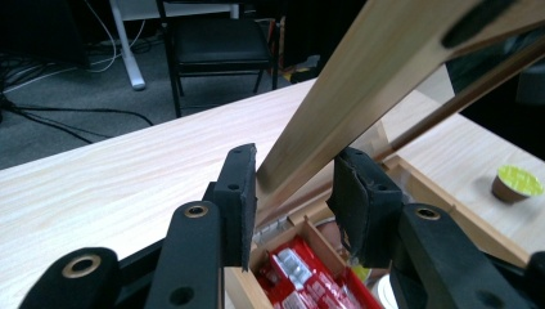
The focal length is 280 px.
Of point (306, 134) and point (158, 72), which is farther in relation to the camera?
point (158, 72)

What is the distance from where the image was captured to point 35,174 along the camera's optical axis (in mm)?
348

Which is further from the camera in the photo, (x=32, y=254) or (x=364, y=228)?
(x=32, y=254)

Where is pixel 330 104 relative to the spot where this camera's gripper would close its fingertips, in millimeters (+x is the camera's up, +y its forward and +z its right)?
(20, -46, 5)

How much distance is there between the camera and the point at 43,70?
5.275 feet

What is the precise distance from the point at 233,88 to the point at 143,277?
1.696 metres

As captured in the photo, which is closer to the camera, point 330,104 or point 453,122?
point 330,104

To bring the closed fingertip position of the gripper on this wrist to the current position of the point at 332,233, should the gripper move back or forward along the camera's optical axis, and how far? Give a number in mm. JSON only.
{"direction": "forward", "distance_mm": 149}

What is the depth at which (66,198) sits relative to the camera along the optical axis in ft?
1.074

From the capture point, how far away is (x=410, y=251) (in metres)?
0.064

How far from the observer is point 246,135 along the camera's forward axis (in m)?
0.439

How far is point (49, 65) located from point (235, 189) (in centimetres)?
212.7

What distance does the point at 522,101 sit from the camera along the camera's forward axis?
19.0cm

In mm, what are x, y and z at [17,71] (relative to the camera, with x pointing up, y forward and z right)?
(469, 1563, -1440)

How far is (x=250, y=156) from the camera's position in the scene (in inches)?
3.76

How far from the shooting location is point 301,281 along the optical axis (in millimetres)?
221

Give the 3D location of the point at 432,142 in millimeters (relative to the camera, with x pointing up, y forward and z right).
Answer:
(21, 469, 270)

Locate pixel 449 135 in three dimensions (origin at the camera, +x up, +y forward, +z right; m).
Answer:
(0.033, 0.485, 0.309)

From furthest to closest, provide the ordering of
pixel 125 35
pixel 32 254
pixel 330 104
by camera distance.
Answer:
pixel 125 35
pixel 32 254
pixel 330 104

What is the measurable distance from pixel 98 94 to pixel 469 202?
172.3cm

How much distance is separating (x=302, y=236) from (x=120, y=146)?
0.295 metres

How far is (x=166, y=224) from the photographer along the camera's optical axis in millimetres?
316

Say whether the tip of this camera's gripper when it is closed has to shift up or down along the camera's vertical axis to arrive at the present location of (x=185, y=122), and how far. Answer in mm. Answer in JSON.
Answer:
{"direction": "up", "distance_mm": 58}

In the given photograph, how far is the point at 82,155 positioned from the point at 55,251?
0.468 ft

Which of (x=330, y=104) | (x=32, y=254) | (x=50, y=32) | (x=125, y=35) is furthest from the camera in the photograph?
(x=125, y=35)

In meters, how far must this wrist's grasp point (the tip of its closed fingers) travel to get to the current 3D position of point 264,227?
0.140

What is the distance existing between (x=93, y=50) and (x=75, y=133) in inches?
33.87
